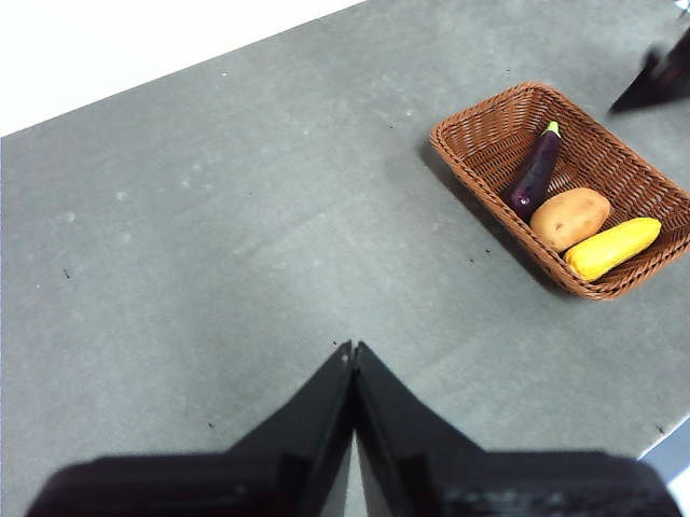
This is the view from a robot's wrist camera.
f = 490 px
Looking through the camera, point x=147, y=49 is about 0.733 meters away.
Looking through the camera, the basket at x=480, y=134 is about 0.660 meters away.
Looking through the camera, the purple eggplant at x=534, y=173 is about 0.599 meters away.
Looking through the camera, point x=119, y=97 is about 0.752 meters away.
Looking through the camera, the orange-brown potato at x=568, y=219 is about 0.545 meters away.
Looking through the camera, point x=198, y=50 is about 0.782 meters away.
